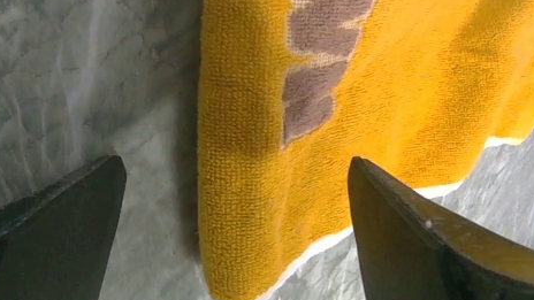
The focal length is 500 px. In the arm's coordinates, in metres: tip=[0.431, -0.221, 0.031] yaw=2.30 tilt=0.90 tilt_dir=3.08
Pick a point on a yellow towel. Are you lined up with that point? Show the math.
Yellow towel: pixel (391, 37)
Going straight down, the gripper lands at: (223, 162)
Offset right in the picture ≈ 0.079 m
Offset up in the picture ≈ 0.031 m
Picture right, in the arm's axes = (cos(yaw), sin(yaw)) = (cos(2.30), sin(2.30)) = (-0.666, 0.746)
Picture up, in the arm's axes = (-sin(yaw), cos(yaw)) = (-0.746, -0.666)
Move = offset right × picture right + offset up × picture up = 0.079 × (-0.666, 0.746) + 0.031 × (-0.746, -0.666) = (-0.076, 0.038) m
New position = tip + move = (0.431, -0.221) + (-0.076, 0.038) = (0.355, -0.183) m
Length of the move = √((-0.076)² + 0.038²) = 0.085 m
Lined up (within 0.02 m)? 0.085 ≥ 0.02, so no
